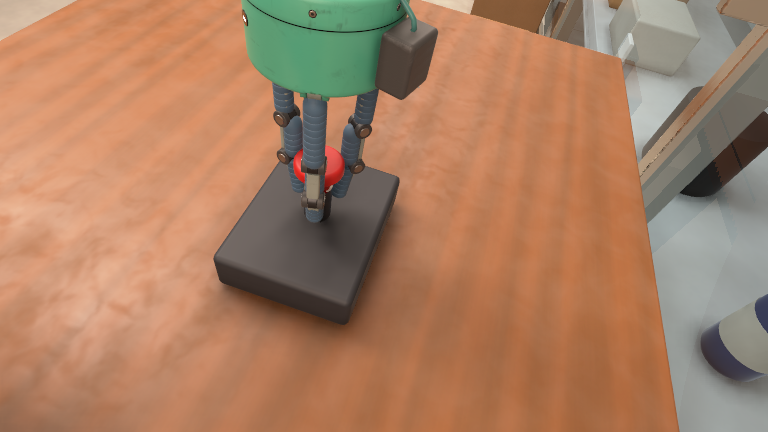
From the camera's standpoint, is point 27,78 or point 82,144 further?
point 27,78

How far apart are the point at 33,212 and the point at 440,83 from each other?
546 mm

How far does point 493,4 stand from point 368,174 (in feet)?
7.751

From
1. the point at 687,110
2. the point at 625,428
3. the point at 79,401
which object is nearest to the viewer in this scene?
the point at 79,401

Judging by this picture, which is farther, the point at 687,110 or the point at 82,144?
the point at 687,110

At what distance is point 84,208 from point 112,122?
0.135 m

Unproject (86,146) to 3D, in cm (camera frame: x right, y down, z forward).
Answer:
(-33.9, -7.9, 48.3)

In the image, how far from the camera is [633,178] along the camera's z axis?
59.7 cm

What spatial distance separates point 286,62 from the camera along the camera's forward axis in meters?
0.240

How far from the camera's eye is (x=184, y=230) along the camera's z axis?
1.421 ft

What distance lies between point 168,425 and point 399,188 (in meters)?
0.329

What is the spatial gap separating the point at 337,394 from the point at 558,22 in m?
2.162

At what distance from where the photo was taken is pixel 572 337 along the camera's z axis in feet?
1.388

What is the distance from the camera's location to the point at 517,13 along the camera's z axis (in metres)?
2.414

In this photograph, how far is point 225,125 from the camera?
539mm

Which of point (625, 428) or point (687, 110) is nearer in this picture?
point (625, 428)

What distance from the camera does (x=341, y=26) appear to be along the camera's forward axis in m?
0.222

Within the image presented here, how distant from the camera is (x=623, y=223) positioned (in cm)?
53.7

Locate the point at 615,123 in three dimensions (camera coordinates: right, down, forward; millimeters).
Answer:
(370, -148, 678)

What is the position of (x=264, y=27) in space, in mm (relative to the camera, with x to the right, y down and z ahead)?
(-65, -103, 232)

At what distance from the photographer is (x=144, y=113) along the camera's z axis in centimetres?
53.1

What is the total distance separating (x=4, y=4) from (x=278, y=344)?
2580 millimetres

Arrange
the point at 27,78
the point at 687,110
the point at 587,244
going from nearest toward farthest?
the point at 587,244
the point at 27,78
the point at 687,110
